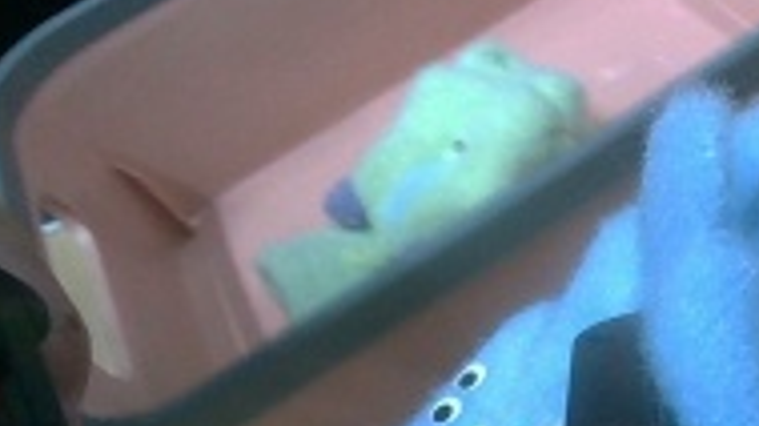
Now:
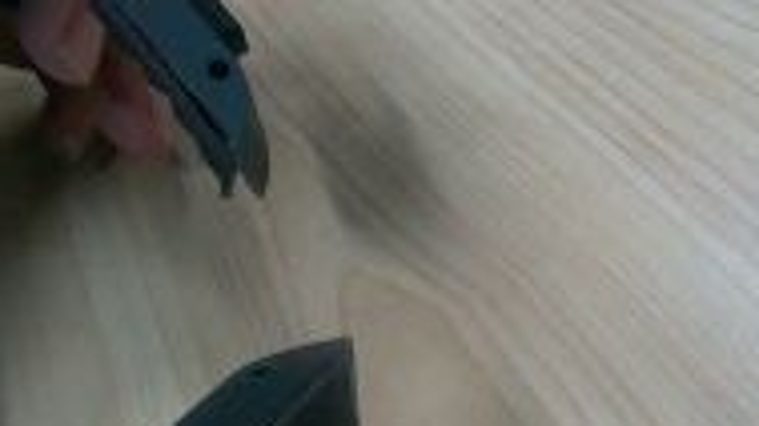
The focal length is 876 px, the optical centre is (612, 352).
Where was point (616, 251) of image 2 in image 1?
out of view
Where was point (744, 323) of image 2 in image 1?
out of view
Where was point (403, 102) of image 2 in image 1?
out of view
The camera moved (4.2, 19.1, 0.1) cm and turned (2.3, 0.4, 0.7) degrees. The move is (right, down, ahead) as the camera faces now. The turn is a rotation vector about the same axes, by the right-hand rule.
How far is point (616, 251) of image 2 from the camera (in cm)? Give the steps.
Same point in image 1: out of view, so can't triangulate
Depth by eye ~ 15.0 cm
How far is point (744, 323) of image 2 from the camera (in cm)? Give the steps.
Same point in image 1: out of view, so can't triangulate
Depth by eye ~ 13.5 cm
